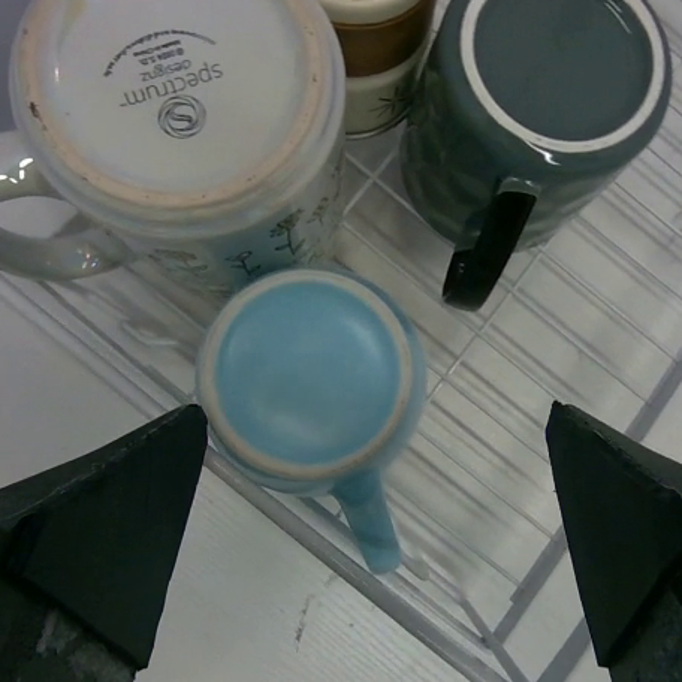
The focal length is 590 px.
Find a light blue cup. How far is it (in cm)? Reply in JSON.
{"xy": [307, 383], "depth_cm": 15.9}
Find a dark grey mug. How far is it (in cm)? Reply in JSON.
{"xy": [543, 103], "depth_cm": 19.3}
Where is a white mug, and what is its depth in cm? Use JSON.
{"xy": [169, 118], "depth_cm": 14.8}
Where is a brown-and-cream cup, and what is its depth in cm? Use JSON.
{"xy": [371, 36], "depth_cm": 20.2}
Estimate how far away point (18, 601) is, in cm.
7.6
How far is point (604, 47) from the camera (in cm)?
19.6
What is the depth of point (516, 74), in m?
0.193
